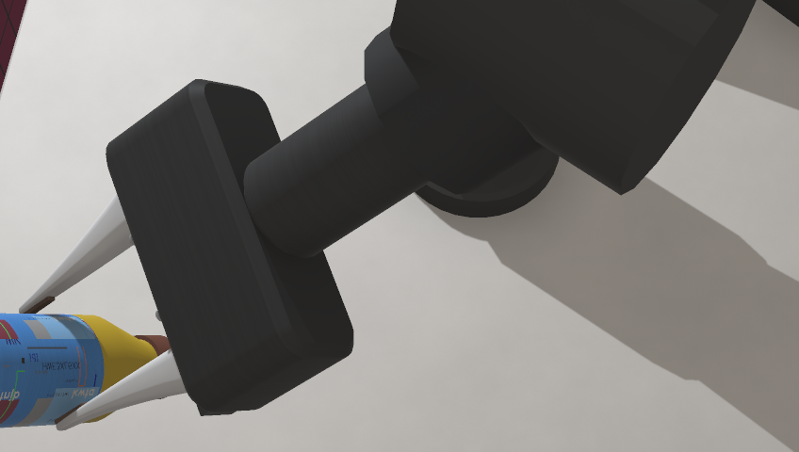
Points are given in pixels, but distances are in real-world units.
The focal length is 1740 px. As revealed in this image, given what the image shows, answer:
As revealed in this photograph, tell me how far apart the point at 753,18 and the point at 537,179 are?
22.0 cm

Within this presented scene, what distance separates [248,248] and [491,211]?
53.4 centimetres

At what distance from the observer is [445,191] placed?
1.164m

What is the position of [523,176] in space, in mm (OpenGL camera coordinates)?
(83, 33, -1166)

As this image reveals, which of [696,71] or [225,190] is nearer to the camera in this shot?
[696,71]

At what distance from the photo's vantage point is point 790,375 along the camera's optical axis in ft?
3.767

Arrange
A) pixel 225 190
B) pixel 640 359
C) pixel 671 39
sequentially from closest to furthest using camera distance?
pixel 671 39 → pixel 225 190 → pixel 640 359

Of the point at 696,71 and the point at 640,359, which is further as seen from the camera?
the point at 640,359

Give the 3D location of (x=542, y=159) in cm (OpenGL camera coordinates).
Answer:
(9.6, 4.5, -117.1)

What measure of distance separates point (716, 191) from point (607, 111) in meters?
0.650

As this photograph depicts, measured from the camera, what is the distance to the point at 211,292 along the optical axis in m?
0.668

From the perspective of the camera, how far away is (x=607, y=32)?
56.4 cm

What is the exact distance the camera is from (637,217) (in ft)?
3.914

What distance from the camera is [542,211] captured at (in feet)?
3.918

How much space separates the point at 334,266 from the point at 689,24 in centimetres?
63.9

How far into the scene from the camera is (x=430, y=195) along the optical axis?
3.867 ft

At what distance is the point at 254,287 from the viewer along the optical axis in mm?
656

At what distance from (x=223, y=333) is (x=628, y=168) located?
17.6 cm

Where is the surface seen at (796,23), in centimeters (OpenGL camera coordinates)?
(28.6, 14.6, -125.2)

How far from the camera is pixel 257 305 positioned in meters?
0.655

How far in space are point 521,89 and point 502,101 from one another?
0.039 feet

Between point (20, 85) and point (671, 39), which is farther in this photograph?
point (20, 85)

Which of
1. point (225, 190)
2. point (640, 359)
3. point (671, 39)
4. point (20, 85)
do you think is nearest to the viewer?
point (671, 39)
